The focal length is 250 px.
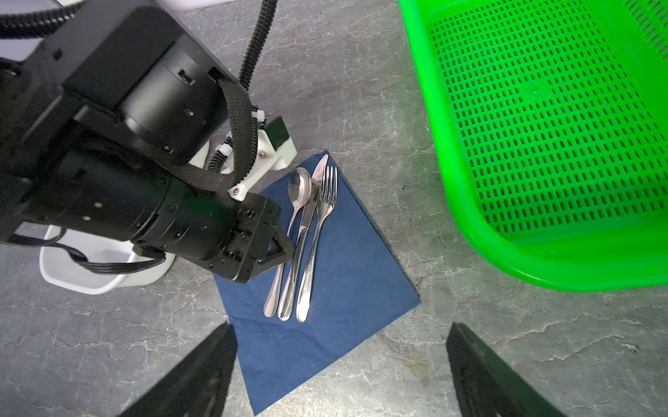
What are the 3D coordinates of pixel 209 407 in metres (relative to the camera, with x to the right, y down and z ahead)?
(-0.042, 0.063, 0.090)

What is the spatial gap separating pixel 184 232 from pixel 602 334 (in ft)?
1.104

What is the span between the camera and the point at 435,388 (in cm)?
22.9

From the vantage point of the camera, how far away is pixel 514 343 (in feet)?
0.721

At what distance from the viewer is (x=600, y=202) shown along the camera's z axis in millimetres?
223

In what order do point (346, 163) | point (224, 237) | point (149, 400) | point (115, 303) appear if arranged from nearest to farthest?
point (149, 400)
point (224, 237)
point (346, 163)
point (115, 303)

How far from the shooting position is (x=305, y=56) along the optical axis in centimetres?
38.1

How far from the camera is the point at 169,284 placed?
1.115ft

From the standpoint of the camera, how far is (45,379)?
1.168 ft

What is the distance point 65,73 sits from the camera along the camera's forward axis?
104mm

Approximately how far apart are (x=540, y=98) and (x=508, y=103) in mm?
30

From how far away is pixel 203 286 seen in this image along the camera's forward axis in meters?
0.324

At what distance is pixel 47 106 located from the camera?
10.4 cm

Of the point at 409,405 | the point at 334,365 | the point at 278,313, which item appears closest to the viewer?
the point at 409,405

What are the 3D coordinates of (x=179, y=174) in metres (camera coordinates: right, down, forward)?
(-0.100, -0.021, 0.164)

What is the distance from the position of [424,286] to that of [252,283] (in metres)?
0.196

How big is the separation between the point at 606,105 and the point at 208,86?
14.20 inches

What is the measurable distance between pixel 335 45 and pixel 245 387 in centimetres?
43.3

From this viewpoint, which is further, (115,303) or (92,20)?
(115,303)

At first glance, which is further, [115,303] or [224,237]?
[115,303]

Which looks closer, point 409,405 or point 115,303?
point 409,405

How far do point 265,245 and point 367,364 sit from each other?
151 mm

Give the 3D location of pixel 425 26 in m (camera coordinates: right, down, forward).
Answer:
(0.125, -0.233, 0.324)
